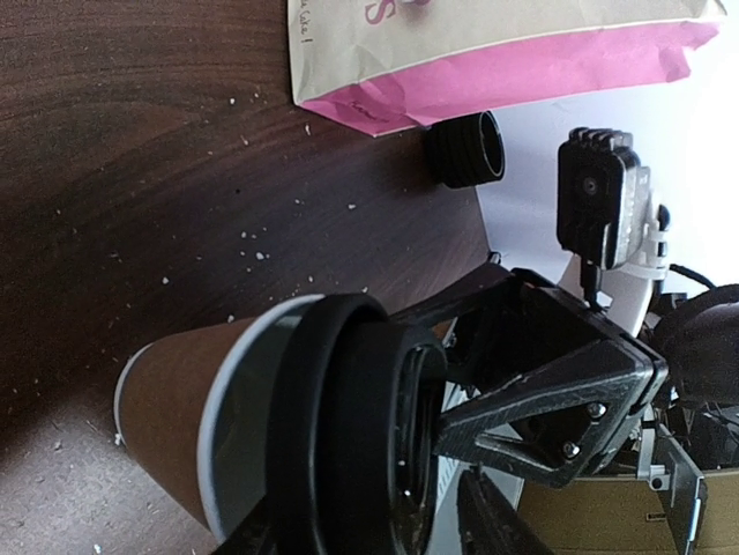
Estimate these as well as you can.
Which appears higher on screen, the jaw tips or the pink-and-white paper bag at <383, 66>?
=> The pink-and-white paper bag at <383, 66>.
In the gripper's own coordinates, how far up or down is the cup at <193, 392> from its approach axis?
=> 26 mm up.
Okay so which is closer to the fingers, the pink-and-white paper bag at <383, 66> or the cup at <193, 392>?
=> The cup.
